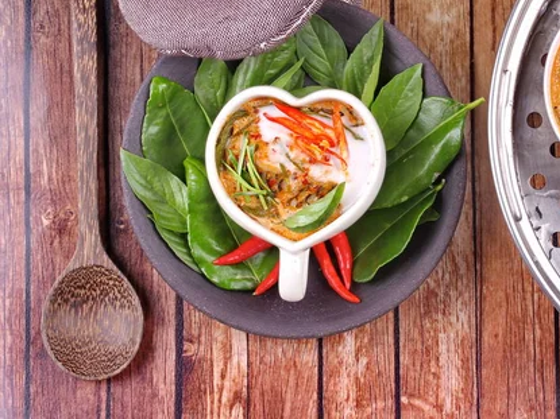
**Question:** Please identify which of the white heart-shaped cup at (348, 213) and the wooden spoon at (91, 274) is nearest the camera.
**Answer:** I'd say the white heart-shaped cup.

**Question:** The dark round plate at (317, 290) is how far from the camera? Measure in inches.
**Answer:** Approximately 25.9 in.

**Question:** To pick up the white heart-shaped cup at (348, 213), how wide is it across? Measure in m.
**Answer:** Probably around 0.101 m.

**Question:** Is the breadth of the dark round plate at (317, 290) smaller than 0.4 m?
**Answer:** Yes

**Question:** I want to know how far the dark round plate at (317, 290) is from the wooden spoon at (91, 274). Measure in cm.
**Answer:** Roughly 13.8 cm in a straight line.

